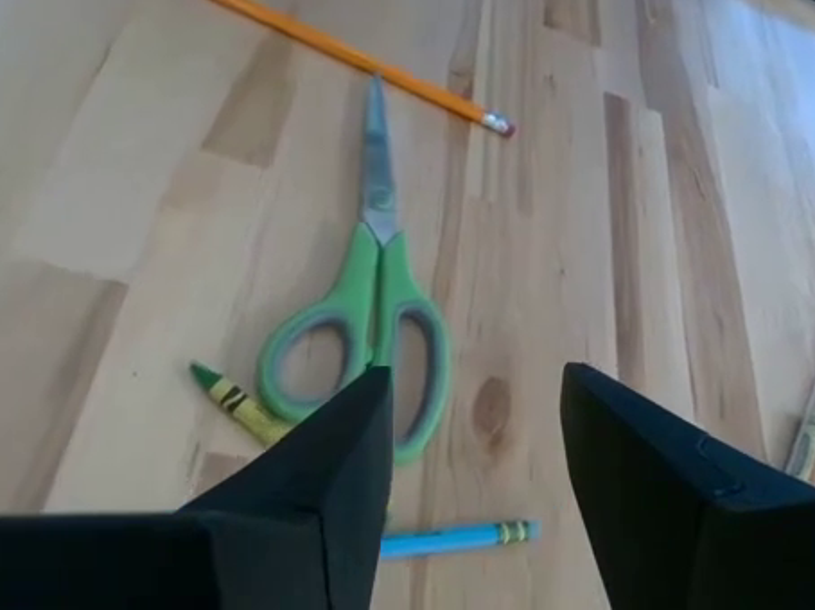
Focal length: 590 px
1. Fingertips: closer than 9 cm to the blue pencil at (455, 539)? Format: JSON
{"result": false}
